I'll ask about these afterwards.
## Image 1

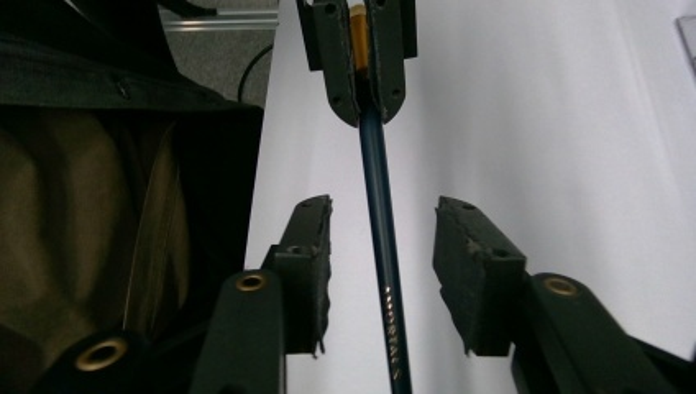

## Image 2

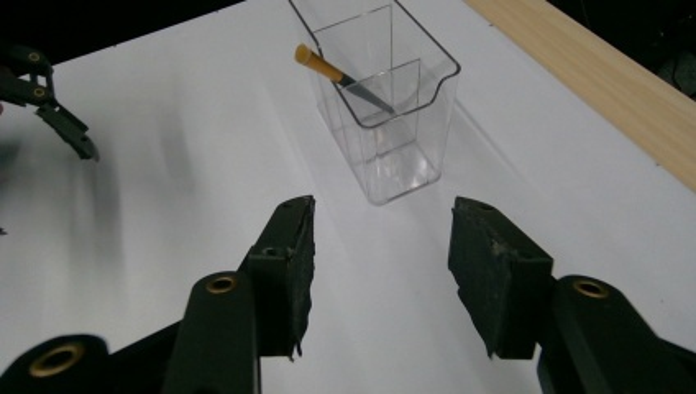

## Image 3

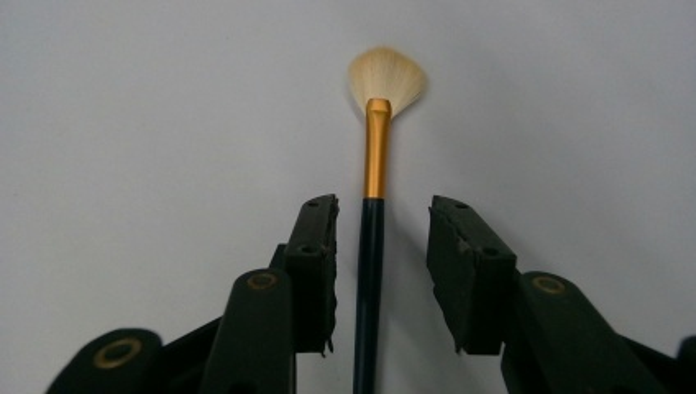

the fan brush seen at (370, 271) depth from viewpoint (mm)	118
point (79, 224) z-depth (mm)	136
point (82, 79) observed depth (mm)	147
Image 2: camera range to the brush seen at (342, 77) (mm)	213
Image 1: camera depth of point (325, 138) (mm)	251
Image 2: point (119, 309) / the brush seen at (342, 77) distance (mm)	222
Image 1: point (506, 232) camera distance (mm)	218
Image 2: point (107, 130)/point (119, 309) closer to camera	point (119, 309)
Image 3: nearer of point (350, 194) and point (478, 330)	point (478, 330)
